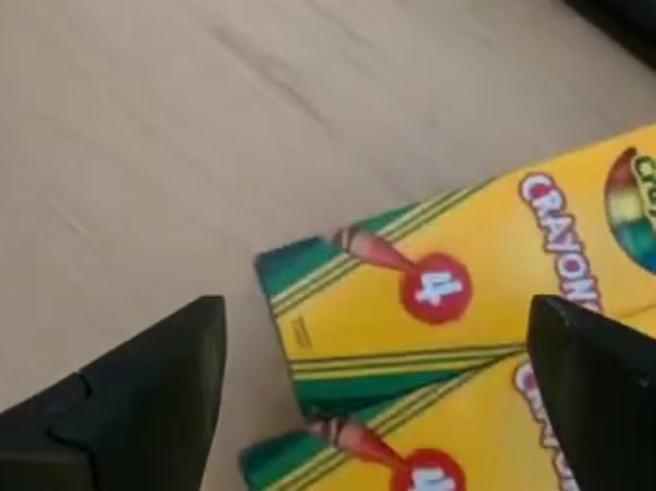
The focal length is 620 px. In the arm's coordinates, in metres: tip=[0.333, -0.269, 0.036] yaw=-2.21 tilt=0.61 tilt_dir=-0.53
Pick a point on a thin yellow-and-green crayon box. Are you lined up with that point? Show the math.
Thin yellow-and-green crayon box: at (401, 295)
Going straight down, the gripper lands at: (376, 326)
Error right in the picture ≈ 0.005 m
Error up in the picture ≈ 0.006 m
Picture right, in the arm's axes = (cos(yaw), sin(yaw)) = (cos(-2.21), sin(-2.21)) = (-0.597, -0.803)
Picture up, in the arm's axes = (-sin(yaw), cos(yaw)) = (0.803, -0.597)
Move = error right * picture right + error up * picture up = 0.005 * (-0.597, -0.803) + 0.006 * (0.803, -0.597) = (0.002, -0.008) m
New position = tip + move = (0.333, -0.269) + (0.002, -0.008) = (0.335, -0.277) m
Length of the move = sqrt(0.002^2 + (-0.008)^2) = 0.008 m
Lined up (within 0.02 m)? 0.008 < 0.02, so yes
